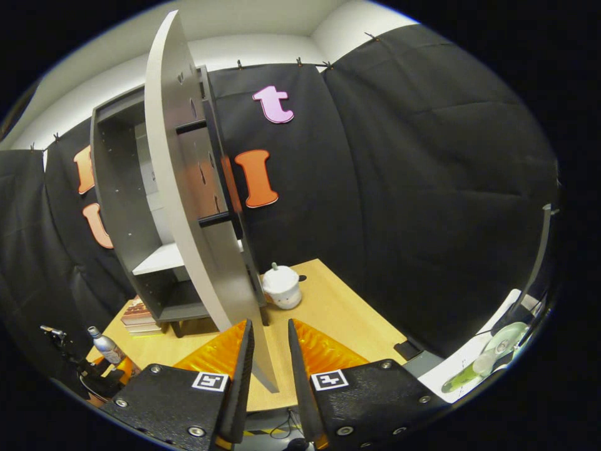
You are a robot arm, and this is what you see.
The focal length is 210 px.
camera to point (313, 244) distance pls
84.5 centimeters
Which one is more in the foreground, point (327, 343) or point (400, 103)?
point (327, 343)
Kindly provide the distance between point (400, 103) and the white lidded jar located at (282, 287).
81.7 centimeters
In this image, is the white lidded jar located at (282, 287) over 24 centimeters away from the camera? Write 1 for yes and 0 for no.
1
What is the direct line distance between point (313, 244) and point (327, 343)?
75.0 centimeters
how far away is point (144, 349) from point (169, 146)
71.0 centimeters
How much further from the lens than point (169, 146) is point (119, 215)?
28.9 centimeters
